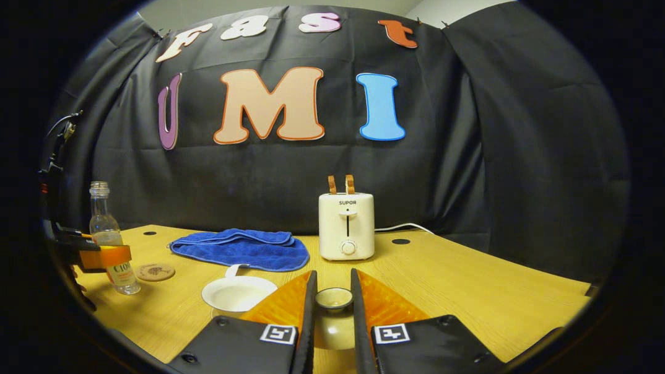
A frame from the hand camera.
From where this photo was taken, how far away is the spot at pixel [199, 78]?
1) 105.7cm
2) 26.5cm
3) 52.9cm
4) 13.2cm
3) 52.9cm
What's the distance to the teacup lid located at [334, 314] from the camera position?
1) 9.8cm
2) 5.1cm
1) 9.8cm
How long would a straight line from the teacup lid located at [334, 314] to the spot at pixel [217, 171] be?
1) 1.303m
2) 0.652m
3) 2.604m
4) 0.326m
2) 0.652m
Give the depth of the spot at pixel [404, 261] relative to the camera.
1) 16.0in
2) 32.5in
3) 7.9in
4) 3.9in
1) 16.0in
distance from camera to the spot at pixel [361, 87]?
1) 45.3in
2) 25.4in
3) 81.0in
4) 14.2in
2) 25.4in
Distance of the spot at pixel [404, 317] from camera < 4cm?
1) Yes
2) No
2) No
